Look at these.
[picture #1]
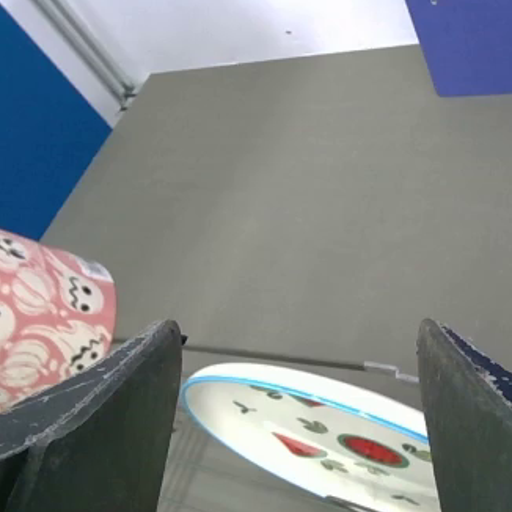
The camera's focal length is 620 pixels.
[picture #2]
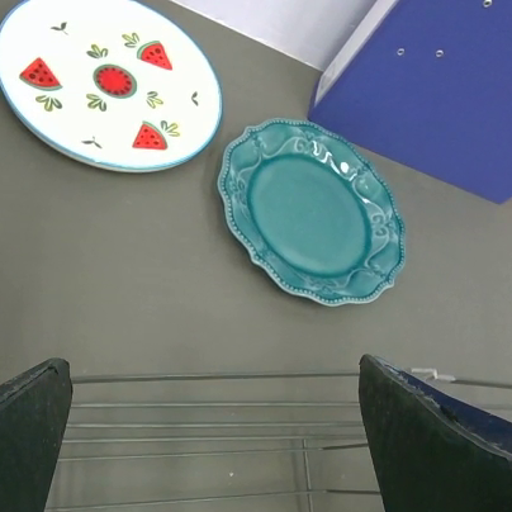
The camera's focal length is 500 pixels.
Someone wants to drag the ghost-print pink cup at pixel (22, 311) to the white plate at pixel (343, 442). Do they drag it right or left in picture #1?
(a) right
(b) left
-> (a) right
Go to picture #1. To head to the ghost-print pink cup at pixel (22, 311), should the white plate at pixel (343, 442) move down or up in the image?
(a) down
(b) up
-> (b) up
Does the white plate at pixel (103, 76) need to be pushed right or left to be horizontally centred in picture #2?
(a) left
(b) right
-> (b) right
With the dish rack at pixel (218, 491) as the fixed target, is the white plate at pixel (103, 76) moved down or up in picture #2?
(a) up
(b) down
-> (b) down
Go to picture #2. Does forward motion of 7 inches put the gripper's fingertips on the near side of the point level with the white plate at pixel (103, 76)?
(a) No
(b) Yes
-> (b) Yes
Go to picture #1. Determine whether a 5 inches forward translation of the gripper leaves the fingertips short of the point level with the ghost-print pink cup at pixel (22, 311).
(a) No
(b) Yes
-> (a) No
